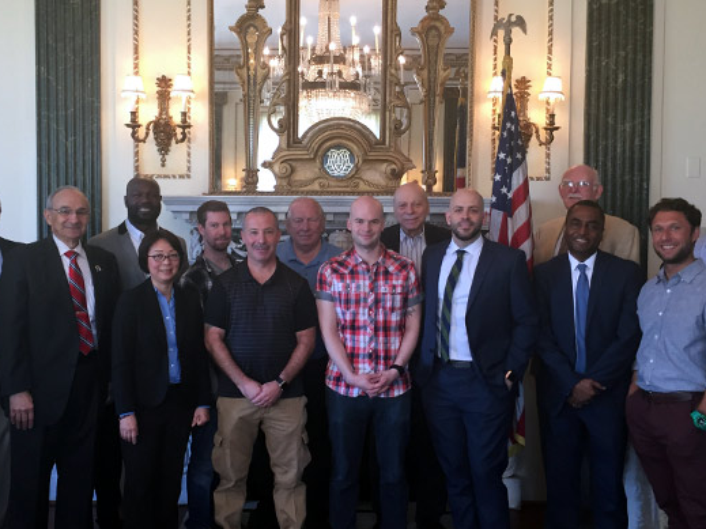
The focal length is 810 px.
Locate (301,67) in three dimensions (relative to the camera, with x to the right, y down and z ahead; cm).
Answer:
(-36, -138, 565)

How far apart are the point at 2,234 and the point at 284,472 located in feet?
9.86

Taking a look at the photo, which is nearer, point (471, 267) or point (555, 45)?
point (471, 267)

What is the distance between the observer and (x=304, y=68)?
5.65 m

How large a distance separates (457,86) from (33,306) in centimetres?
341

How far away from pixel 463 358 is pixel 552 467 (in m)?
0.67

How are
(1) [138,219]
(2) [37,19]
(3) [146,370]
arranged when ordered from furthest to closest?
1. (2) [37,19]
2. (1) [138,219]
3. (3) [146,370]

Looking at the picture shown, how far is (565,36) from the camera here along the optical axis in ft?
18.6

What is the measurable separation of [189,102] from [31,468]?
2.93m

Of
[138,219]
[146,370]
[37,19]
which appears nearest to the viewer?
[146,370]

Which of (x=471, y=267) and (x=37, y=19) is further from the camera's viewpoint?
(x=37, y=19)

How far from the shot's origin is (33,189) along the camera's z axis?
552 cm

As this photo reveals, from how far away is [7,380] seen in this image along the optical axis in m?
3.37

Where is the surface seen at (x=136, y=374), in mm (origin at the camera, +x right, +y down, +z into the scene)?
(-920, 469, 3424)

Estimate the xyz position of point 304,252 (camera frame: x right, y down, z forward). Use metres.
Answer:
(-0.25, -0.06, 4.13)

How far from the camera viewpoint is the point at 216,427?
152 inches

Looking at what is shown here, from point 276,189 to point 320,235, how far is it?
160 cm

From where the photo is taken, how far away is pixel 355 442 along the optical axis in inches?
142

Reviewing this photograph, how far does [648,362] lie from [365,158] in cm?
278

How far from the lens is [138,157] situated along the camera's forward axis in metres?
5.59

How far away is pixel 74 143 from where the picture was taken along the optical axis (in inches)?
216

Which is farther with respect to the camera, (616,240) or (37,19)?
(37,19)

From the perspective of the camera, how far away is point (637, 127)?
5641 mm
